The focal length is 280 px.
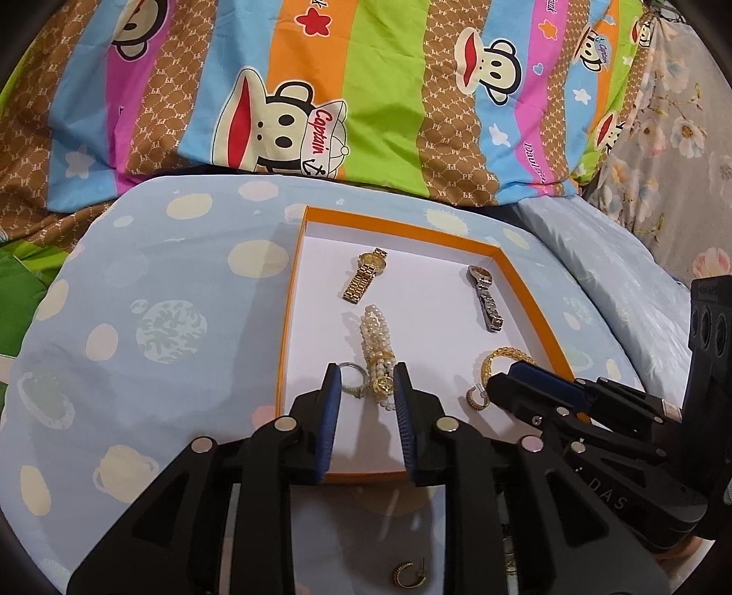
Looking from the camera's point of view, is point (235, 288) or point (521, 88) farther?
point (521, 88)

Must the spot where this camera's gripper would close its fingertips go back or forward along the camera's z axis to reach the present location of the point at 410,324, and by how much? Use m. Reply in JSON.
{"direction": "forward", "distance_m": 0.076}

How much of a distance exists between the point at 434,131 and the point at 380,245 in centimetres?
32.1

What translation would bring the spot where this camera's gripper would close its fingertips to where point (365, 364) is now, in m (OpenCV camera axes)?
(0.001, 0.007, 0.042)

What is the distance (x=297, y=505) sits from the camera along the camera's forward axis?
105 mm

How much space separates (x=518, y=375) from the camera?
147mm

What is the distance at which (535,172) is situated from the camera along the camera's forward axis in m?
0.517

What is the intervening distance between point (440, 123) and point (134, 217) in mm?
489

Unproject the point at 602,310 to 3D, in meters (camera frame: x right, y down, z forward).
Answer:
(0.360, 0.019, 0.315)

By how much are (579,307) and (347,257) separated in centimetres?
32.3

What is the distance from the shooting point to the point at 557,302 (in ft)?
0.973

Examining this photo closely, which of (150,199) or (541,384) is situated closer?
(541,384)

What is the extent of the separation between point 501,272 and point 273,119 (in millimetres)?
361

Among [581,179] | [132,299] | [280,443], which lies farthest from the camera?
[581,179]

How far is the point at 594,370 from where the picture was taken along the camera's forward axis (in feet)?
0.743

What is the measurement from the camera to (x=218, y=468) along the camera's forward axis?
0.060 metres

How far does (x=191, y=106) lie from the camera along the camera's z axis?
302 mm

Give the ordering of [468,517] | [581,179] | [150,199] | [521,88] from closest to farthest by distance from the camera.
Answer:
[468,517] → [150,199] → [521,88] → [581,179]

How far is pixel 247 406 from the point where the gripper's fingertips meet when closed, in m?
0.067

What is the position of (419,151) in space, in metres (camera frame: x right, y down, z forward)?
(0.094, -0.254, 0.438)

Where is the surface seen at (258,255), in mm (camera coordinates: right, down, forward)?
(-86, -34, 216)

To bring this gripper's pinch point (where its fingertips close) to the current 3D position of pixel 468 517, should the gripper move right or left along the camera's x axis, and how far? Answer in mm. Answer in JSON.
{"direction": "right", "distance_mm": 22}

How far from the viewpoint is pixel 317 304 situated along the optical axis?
0.644 ft

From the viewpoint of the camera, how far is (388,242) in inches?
10.24

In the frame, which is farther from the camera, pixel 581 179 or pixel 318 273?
pixel 581 179

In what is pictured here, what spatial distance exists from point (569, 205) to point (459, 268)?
0.617m

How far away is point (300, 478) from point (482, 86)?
27.19 inches
